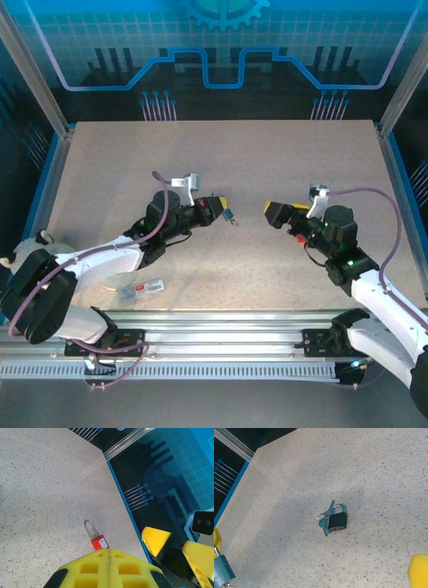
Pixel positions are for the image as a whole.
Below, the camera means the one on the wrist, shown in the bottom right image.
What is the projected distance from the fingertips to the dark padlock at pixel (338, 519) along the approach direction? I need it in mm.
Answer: 223
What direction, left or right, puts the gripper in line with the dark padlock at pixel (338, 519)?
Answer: right
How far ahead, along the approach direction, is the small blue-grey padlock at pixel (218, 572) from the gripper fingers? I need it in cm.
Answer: 6.3
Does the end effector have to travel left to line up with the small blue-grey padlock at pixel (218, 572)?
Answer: yes
